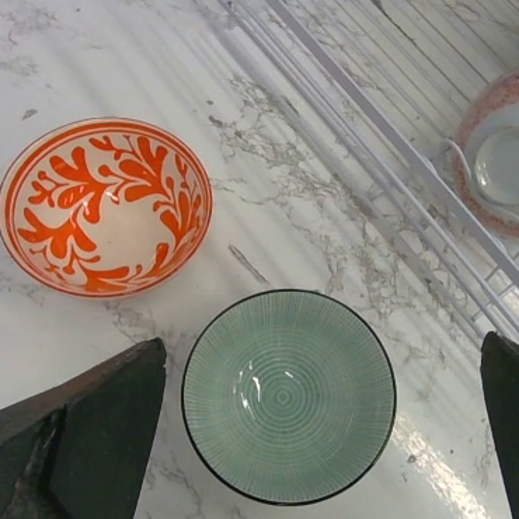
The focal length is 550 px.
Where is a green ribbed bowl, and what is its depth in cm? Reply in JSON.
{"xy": [286, 379], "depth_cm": 33.3}
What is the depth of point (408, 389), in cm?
35.8
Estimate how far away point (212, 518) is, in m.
0.310
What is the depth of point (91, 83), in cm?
40.2
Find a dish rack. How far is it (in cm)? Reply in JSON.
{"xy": [390, 34], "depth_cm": 47.3}
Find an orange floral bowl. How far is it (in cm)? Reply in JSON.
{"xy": [105, 202], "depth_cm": 35.1}
